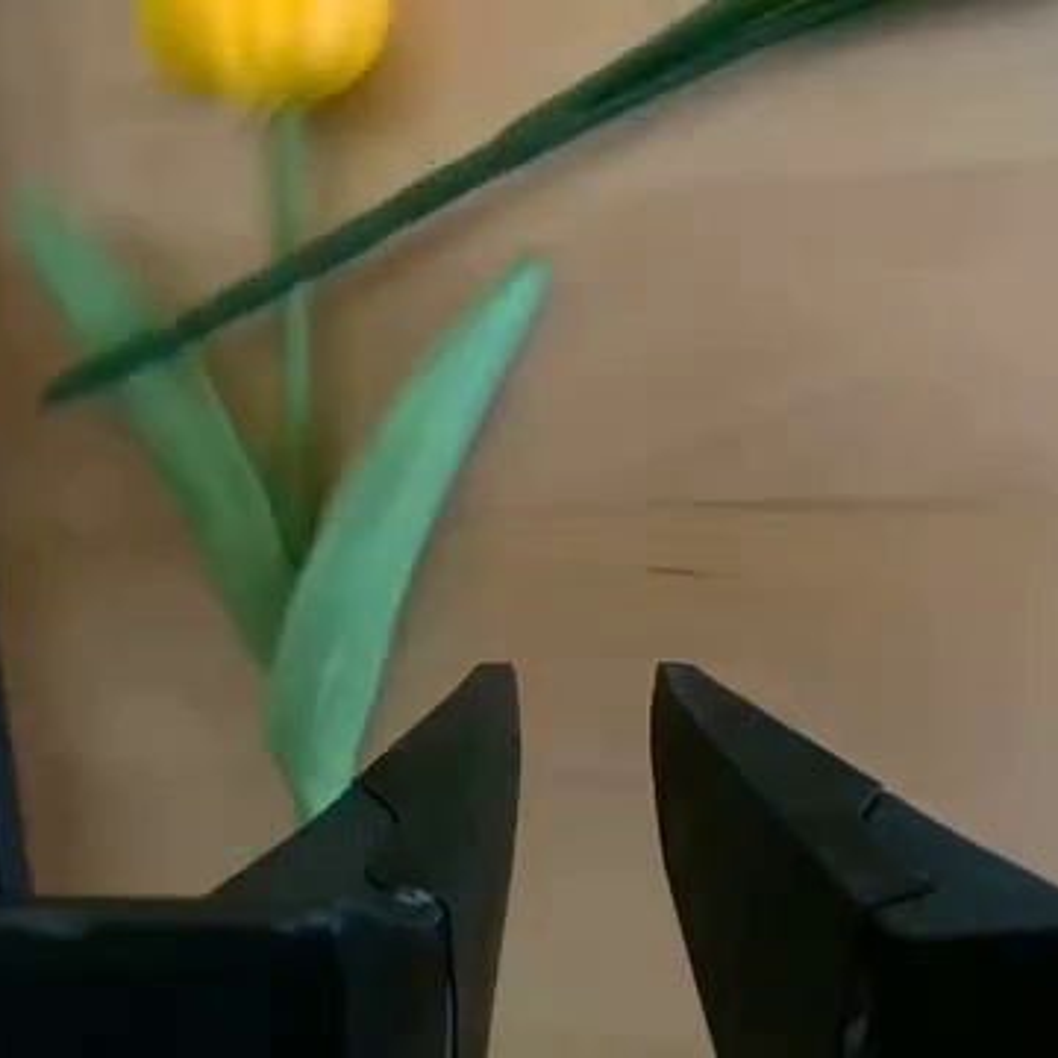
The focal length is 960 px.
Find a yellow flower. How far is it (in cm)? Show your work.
Position in the image: (265, 54)
Edge pixels: (151, 54), (377, 54)
Span in pixels = 377 − 151 = 226 px
Actual span ≈ 3.2 cm
Distance from the camera = focal length × actual span ÷ span in pixels = 960 × 3.2 ÷ 226 = 13.6 cm
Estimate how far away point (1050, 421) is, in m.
0.127
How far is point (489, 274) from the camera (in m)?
0.142
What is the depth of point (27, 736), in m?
0.177
